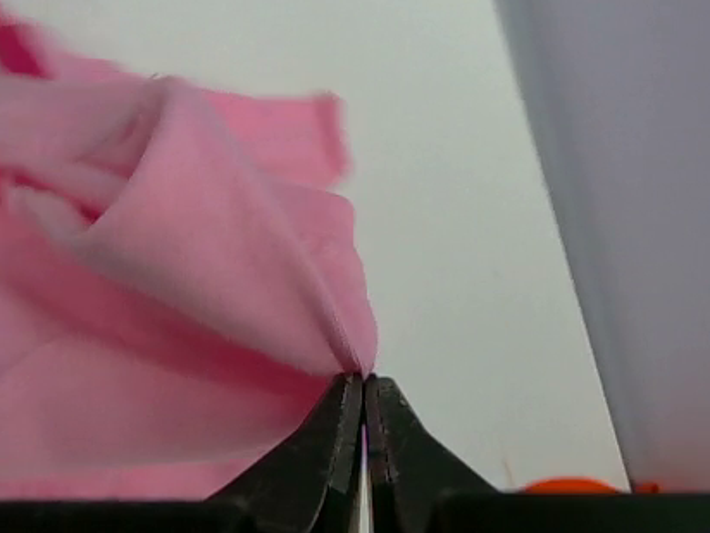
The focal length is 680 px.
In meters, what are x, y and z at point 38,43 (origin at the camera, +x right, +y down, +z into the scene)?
(-0.181, -0.127, 0.393)

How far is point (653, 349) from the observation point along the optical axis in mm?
667

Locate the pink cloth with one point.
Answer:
[74,328]

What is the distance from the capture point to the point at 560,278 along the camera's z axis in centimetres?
66.1

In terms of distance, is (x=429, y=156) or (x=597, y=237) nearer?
(x=429, y=156)

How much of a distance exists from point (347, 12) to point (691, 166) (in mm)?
305

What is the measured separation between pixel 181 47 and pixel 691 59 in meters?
0.377

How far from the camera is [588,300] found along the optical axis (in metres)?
0.687

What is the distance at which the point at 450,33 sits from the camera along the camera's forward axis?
0.572 m

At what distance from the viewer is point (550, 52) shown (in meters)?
0.612

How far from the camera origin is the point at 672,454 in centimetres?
70.7

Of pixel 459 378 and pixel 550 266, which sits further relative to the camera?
pixel 550 266

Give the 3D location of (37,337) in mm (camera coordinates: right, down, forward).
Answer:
(-158, 35, 337)

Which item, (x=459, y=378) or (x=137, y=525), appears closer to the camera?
(x=137, y=525)

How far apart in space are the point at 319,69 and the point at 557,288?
0.318 metres

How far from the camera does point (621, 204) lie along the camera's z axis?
2.046 feet

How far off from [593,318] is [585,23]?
0.288 m

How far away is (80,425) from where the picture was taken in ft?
1.093
